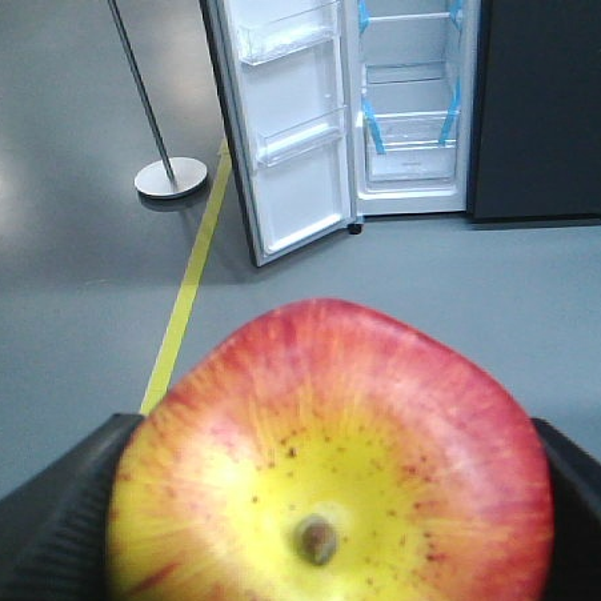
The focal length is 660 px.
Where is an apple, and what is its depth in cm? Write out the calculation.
Position in the image: (332, 452)
Edges: (117, 469), (548, 469)
Span in pixels = 548 − 117 = 431 px
True span ≈ 6.2 cm
Distance = focal length × true span / span in pixels = 660 × 6.2 / 431 = 9.5 cm
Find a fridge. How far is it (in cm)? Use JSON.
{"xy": [407, 107], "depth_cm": 221.3}
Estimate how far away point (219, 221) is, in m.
2.283
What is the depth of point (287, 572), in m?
0.087
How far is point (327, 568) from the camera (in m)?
0.088
